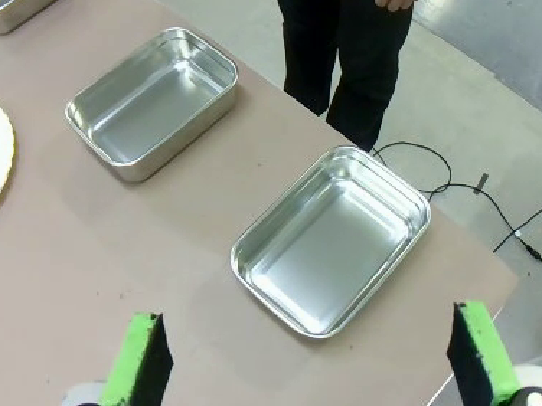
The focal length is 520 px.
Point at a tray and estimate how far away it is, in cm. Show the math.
Pixel: (330, 239)
Opposite edges: (284, 195), (381, 284)
Size in pixels = √((381 − 284)² + (284 − 195)²) = 132 px
Real size ≈ 13.0 cm
Depth = focal length × real size ÷ size in pixels = 520 × 13.0 ÷ 132 = 51.2 cm
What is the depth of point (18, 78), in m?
0.65
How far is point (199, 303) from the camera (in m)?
0.51
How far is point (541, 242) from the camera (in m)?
1.50
